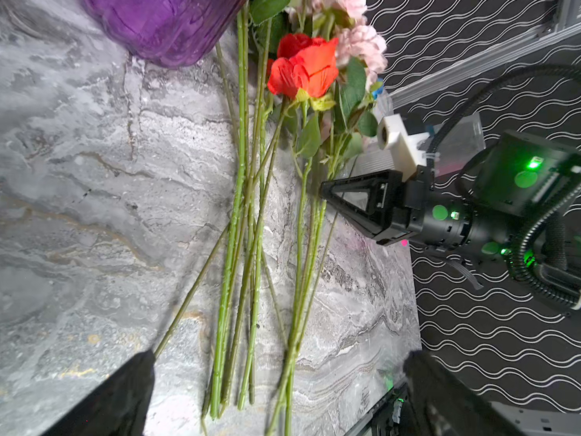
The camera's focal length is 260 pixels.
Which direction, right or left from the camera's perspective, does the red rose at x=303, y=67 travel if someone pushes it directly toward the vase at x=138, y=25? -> left
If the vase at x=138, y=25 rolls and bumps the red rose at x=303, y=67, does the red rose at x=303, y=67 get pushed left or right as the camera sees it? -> right
